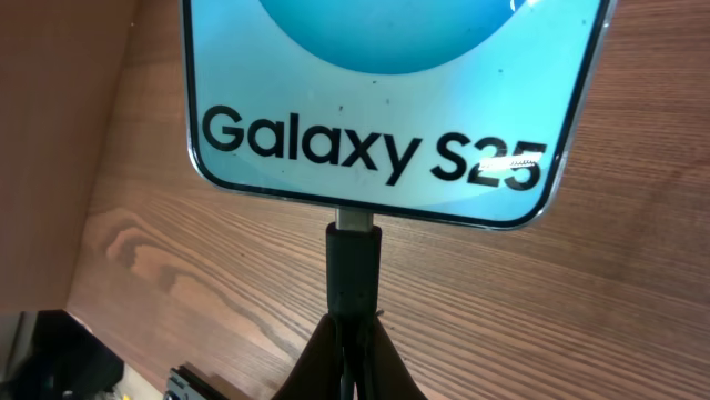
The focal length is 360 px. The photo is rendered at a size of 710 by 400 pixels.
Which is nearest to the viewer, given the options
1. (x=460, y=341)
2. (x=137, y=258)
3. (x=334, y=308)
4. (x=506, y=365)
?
(x=334, y=308)

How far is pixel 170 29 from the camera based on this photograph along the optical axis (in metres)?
0.660

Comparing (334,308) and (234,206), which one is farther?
(234,206)

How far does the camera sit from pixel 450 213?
0.067m

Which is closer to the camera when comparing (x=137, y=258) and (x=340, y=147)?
(x=340, y=147)

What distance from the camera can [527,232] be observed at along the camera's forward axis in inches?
12.16

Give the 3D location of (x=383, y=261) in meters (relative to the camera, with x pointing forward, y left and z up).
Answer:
(0.375, -0.033, -0.065)

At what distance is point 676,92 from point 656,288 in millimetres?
148

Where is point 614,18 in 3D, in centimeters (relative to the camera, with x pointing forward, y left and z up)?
(29.7, -21.9, 15.1)

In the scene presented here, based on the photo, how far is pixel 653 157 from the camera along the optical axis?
271 millimetres

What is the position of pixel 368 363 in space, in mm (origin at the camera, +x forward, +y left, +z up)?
(67, -3, -31)

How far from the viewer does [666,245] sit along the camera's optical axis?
0.260 m

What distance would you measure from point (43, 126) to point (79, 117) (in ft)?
0.193

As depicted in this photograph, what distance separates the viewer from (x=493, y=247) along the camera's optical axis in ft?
1.055

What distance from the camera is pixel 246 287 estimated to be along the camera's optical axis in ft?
1.546

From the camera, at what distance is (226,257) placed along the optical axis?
498mm

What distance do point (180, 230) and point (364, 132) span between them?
1.863 feet

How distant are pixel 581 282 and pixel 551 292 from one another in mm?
23

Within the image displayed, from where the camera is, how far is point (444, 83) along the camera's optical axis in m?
0.061

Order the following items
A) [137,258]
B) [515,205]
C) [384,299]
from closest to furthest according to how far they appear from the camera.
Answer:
[515,205] < [384,299] < [137,258]

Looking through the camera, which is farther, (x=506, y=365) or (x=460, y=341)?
(x=460, y=341)

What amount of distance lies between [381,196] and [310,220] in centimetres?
36.8

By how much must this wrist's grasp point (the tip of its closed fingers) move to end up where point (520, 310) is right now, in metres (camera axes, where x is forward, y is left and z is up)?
(0.209, -0.144, -0.060)

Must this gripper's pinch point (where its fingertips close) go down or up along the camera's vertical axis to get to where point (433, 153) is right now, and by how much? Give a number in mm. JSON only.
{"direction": "up", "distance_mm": 43}

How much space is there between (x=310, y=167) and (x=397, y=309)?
0.317 metres

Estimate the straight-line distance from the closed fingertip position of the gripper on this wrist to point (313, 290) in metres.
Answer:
0.332

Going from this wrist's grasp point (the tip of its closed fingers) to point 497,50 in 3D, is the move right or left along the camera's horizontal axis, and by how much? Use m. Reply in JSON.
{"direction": "right", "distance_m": 0.024}
